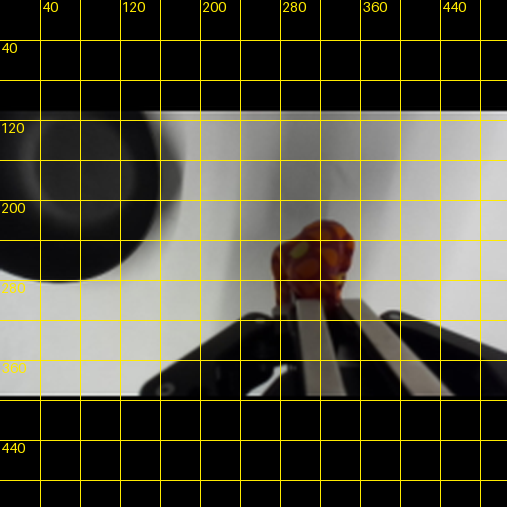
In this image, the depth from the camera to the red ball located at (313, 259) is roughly 12.5 cm.
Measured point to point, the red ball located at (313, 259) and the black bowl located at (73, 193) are 23.8 cm apart.
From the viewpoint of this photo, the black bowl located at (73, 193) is 25.1 cm away.
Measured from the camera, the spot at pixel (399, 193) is 26.3 cm away.
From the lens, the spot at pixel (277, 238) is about 27.1 cm away.
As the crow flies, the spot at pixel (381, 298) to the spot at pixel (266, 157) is 18.7 cm.
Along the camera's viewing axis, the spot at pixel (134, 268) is 27.4 cm out.
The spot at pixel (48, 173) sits 24.6 cm from the camera.
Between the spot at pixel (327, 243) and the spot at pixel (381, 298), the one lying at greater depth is the spot at pixel (381, 298).
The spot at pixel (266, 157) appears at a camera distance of 25.2 cm.
